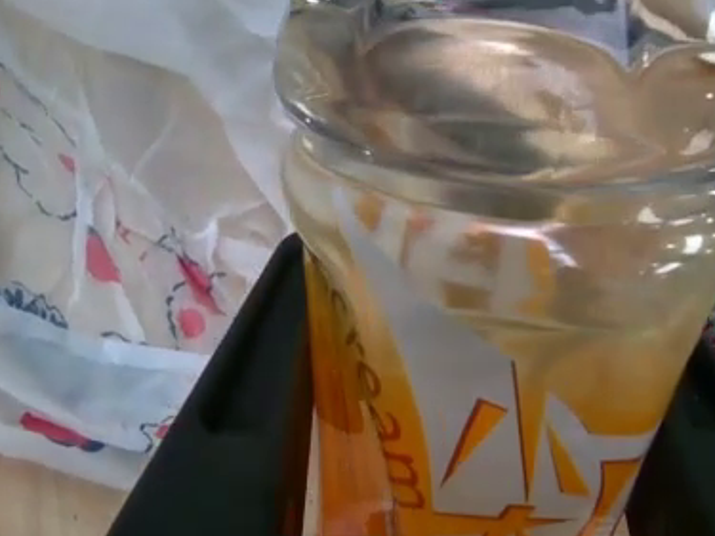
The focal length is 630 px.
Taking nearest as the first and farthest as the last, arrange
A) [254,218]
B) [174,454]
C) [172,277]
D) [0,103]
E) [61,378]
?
[174,454]
[61,378]
[0,103]
[172,277]
[254,218]

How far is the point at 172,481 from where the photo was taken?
71mm

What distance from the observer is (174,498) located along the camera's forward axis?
69mm

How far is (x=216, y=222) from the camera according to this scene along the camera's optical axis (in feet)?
1.39

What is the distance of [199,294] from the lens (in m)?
0.38

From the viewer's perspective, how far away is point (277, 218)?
45.2 centimetres

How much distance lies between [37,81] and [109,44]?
0.176 feet

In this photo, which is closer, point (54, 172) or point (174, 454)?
point (174, 454)

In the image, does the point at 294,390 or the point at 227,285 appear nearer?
the point at 294,390

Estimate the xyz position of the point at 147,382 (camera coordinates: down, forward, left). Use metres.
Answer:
(0.046, 0.261, 0.084)

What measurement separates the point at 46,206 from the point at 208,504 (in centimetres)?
26.8

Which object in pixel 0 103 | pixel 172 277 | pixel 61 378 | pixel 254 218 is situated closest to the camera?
pixel 61 378

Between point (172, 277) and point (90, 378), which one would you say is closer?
point (90, 378)

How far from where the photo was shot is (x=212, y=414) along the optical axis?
0.08 m

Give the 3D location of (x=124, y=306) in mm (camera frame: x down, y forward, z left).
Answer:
(18, 310, 110)

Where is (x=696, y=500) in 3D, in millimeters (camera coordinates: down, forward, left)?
(26, 67, -38)

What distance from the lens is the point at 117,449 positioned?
238 mm

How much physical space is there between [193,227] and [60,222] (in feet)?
0.36

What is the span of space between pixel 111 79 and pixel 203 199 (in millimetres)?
89

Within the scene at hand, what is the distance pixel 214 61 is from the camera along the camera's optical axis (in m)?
0.42

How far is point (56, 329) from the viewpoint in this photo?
0.815 ft

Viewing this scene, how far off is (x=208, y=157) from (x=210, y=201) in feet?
0.11

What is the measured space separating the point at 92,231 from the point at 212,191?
0.12 m
